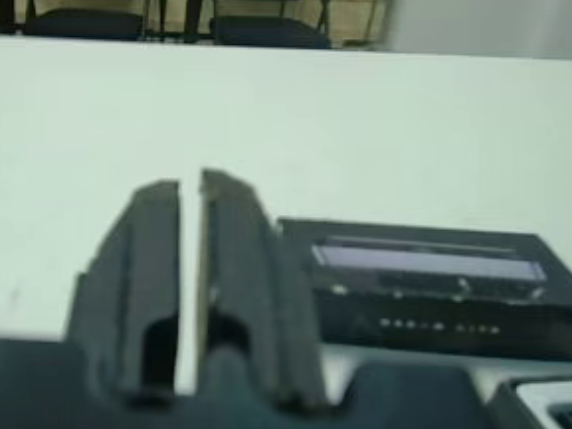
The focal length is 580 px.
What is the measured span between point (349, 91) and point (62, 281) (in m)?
0.36

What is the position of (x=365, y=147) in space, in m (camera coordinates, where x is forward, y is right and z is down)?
(0.416, 0.052, -0.045)

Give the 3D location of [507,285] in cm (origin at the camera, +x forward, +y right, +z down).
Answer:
(22.8, 7.9, 2.6)

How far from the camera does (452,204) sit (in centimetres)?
34.8

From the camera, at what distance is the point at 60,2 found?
250.5cm

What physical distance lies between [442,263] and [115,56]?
1.451 ft

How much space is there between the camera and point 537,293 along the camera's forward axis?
22.7cm

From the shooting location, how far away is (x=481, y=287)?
224 millimetres

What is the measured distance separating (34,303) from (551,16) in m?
3.12

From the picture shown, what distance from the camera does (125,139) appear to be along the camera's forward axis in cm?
37.9

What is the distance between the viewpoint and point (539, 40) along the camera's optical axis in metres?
2.96

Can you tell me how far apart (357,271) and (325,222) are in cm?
3.3

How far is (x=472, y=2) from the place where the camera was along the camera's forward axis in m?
2.87

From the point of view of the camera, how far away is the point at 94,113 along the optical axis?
1.362 ft

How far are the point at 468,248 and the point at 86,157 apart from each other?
0.730 feet

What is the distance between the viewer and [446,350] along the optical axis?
0.22 m

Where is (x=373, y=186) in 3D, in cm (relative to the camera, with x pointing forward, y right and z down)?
(35.7, 5.0, -1.6)
